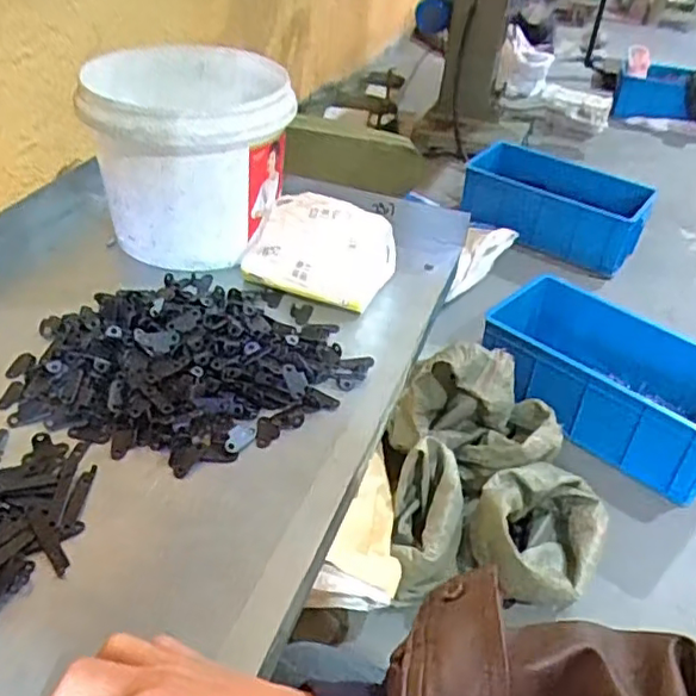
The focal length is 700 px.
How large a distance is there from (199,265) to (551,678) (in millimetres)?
473

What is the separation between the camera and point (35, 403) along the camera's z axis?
1.630ft

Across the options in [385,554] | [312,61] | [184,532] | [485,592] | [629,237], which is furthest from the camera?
[312,61]

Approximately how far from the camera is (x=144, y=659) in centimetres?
30.2

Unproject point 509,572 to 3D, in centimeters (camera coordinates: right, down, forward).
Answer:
(27.5, 38.3, 119.2)

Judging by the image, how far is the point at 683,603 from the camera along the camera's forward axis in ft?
4.414

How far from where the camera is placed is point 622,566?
54.76 inches

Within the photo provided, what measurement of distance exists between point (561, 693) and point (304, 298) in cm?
40.1

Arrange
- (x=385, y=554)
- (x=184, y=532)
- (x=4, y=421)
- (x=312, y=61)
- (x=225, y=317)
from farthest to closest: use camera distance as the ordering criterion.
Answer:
(x=312, y=61) → (x=385, y=554) → (x=225, y=317) → (x=4, y=421) → (x=184, y=532)

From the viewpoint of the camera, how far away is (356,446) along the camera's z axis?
1.627 feet

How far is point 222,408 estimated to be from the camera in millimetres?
502

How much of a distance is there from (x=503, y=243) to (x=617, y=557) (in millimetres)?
1131

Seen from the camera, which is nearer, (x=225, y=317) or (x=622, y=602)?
(x=225, y=317)

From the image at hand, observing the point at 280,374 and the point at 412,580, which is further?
the point at 412,580

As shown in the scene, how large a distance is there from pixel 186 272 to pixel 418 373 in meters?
0.878

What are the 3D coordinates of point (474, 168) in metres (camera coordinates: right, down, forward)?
(0.415, -0.587, 2.288)

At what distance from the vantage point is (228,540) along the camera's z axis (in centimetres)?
42.5

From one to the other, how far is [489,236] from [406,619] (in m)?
1.322

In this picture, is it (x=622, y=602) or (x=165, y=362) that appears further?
(x=622, y=602)

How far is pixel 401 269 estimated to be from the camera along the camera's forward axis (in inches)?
27.43

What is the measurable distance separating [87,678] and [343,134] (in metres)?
1.580

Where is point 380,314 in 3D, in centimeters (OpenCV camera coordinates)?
(3.0, -3.1, 63.0)

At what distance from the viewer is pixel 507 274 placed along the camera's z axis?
2182 mm
